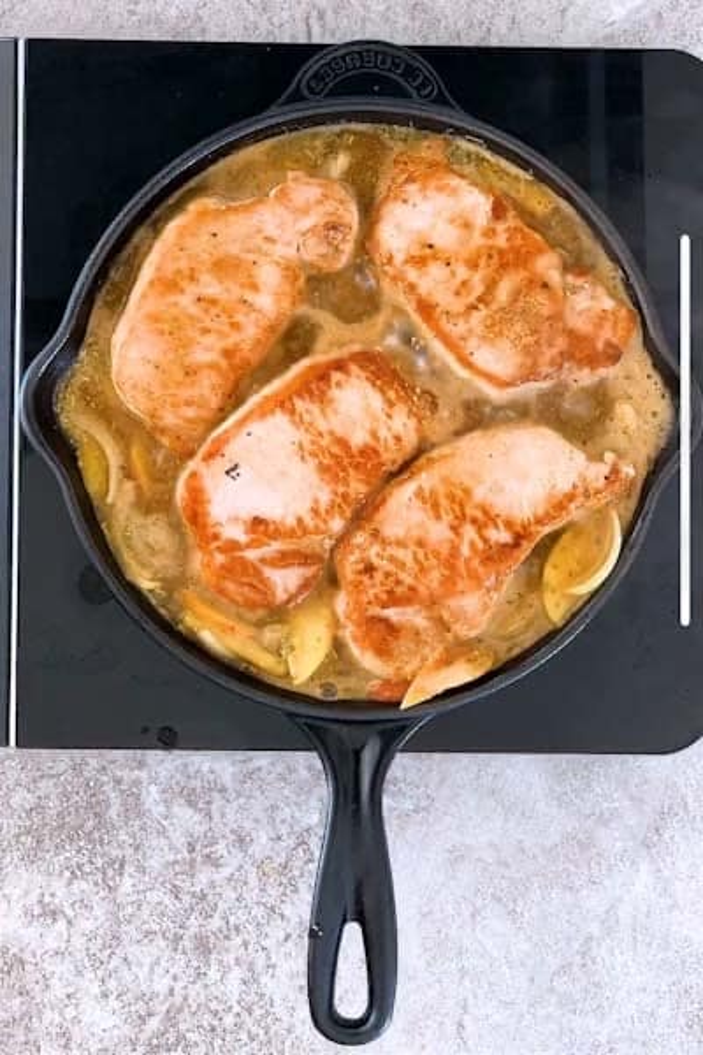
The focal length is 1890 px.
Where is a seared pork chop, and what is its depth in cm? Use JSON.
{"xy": [459, 540], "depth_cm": 77.0}
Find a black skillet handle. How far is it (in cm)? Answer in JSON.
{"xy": [355, 873], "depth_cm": 77.2}
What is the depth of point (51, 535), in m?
0.844
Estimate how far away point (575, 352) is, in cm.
77.1
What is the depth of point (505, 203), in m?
0.771
